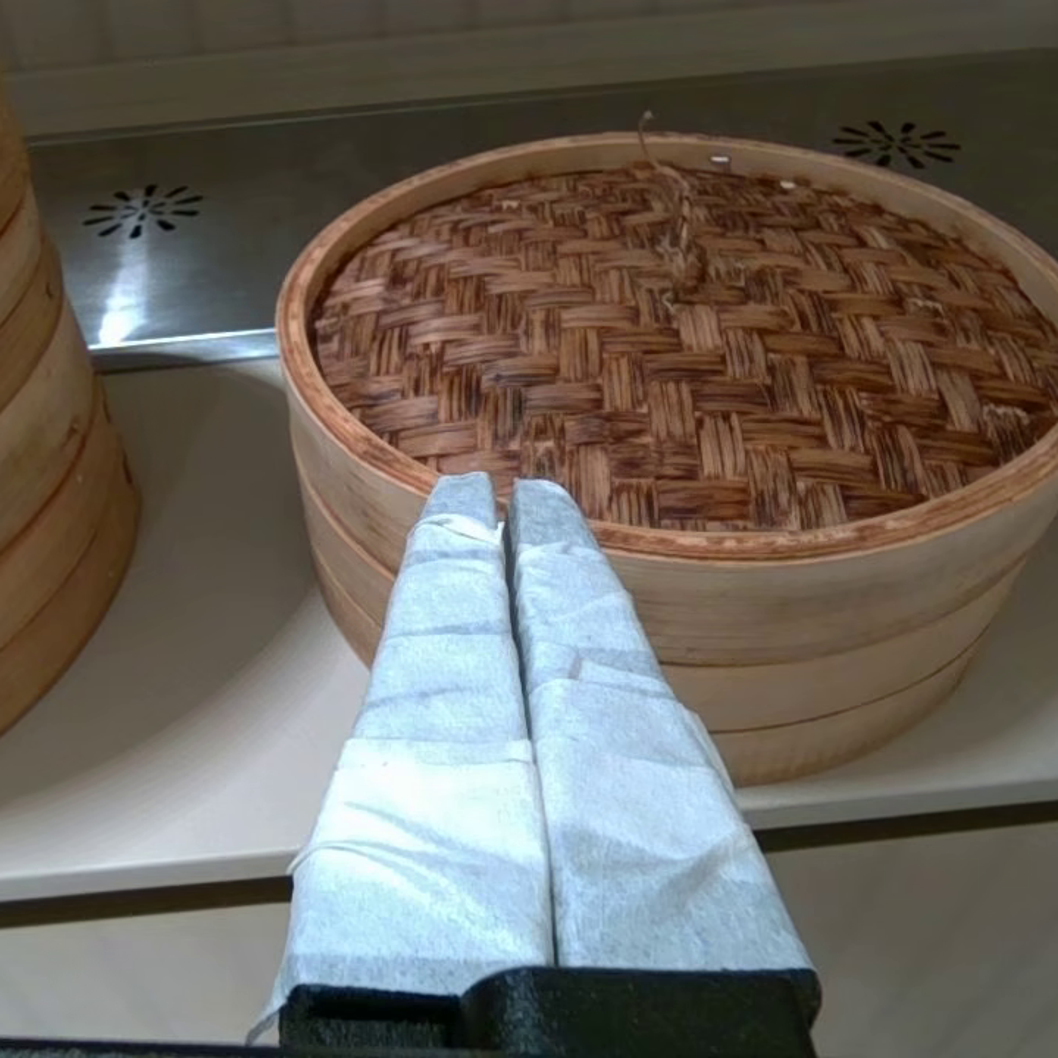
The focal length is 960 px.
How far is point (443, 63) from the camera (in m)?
0.771
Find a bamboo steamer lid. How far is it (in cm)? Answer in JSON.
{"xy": [757, 343], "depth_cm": 30.2}
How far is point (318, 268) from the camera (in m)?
0.338
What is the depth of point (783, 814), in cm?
30.3
